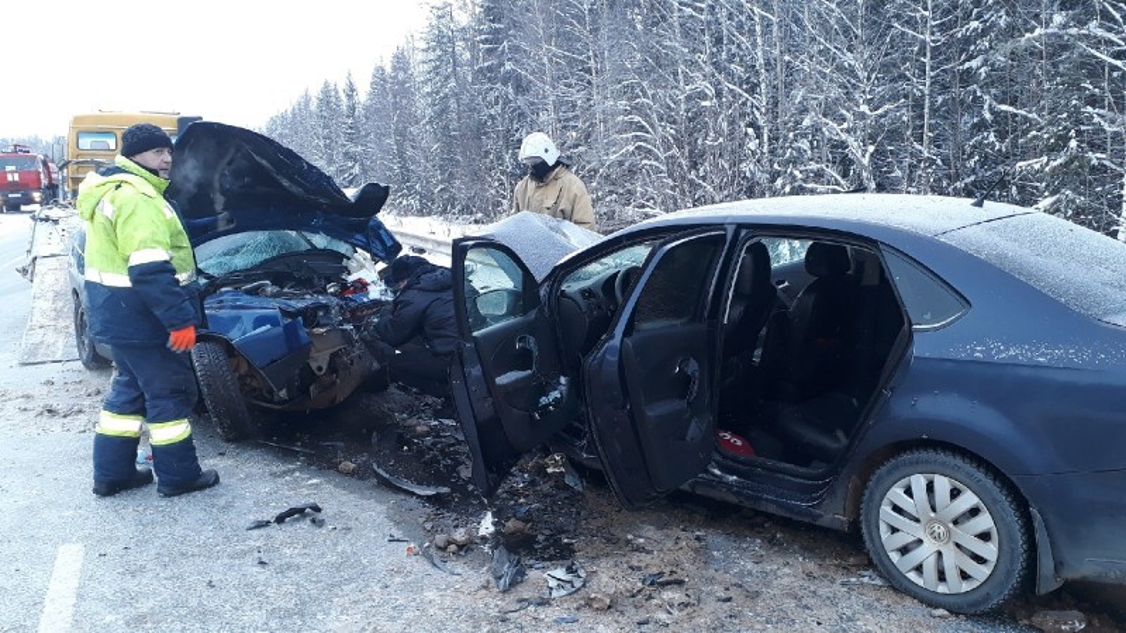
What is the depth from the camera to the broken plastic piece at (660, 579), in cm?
331.4
